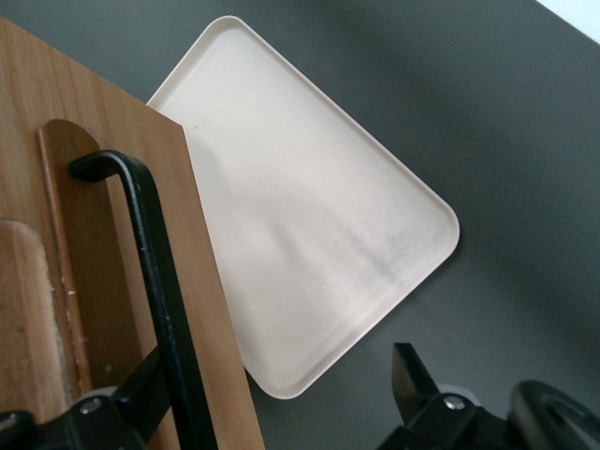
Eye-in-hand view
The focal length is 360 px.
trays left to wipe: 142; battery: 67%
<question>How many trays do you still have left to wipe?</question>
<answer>I have 142 trays left to wipe.</answer>
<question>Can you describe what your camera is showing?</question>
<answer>A pale, rounded-corner tray lies on a dark grey surface, partly covered by a wooden panel with a black handle, with black gripper parts along the bottom edge.</answer>
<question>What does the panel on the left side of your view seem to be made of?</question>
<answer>It seems to be made of wood.</answer>
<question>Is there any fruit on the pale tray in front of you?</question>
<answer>No, there isn't.</answer>
<question>Camera distance of the spot at pixel (142, 314)? Use inches. Number only.</question>
<answer>6.4</answer>
<question>Distance from camera to the handle at pixel (155, 272): does it exceed 3 inches? Write 1 for yes and 0 for no.</question>
<answer>1</answer>
<question>In this picture, how far from the camera is the spot at pixel (577, 356)? Use inches. Number only.</question>
<answer>12.1</answer>
